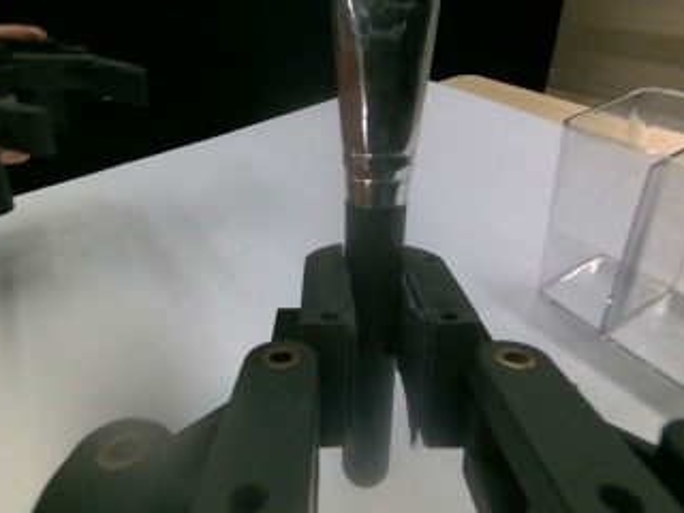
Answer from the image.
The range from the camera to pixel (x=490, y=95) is 56.7 cm.
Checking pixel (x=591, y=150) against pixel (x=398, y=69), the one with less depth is pixel (x=398, y=69).
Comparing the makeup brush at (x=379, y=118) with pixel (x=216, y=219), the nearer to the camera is the makeup brush at (x=379, y=118).
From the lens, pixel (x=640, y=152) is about 17.9 cm away.
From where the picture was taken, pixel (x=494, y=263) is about 28.9 cm away.
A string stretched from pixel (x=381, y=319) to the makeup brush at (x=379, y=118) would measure 3.7 cm.
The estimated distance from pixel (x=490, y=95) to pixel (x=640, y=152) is 42.3 cm.
